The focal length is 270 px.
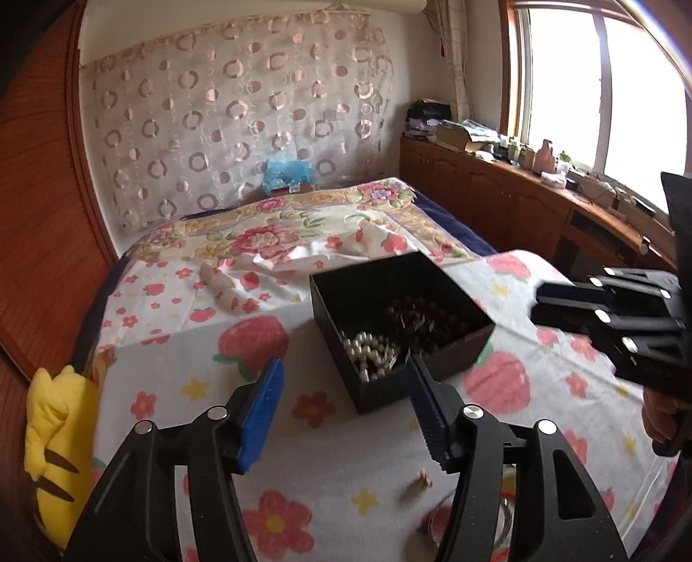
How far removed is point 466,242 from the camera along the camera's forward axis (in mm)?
957

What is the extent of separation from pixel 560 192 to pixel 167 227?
1.941 metres

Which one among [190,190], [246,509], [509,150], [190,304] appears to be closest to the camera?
[246,509]

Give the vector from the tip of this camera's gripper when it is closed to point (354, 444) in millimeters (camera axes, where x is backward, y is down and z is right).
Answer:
(-50, 80, 7)

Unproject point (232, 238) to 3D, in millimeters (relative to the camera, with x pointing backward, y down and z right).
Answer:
(-1011, -228, -464)

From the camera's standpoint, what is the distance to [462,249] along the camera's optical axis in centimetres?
90.9

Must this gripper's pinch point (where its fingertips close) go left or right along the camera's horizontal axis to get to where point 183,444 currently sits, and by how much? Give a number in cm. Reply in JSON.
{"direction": "left", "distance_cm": 4.8}

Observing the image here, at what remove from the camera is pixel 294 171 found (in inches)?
70.02

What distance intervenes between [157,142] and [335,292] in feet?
6.324

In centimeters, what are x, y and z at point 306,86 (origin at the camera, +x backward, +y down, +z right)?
(-144.6, -146.7, -27.4)

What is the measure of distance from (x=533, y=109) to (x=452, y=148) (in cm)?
78.2

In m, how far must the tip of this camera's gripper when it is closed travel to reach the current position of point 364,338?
0.109

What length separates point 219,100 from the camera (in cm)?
128.6

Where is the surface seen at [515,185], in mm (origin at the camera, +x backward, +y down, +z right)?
(-1140, -588, 919)

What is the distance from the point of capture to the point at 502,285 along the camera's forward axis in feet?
1.063

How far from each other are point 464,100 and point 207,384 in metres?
2.284

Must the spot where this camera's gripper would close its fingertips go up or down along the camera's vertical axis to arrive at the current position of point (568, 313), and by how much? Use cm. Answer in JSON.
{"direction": "up", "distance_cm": 2.4}

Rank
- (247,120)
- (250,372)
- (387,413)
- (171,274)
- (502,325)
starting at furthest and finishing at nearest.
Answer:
(247,120), (171,274), (502,325), (250,372), (387,413)

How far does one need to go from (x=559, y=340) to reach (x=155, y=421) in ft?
1.467

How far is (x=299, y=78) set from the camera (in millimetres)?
1386

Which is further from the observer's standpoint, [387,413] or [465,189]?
[465,189]

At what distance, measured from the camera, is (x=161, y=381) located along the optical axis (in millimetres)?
214

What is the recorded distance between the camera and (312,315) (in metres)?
0.288

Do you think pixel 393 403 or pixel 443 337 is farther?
pixel 443 337

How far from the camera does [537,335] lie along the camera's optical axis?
9.94 inches

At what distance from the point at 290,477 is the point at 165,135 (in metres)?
2.026

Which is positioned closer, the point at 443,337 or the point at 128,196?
the point at 443,337
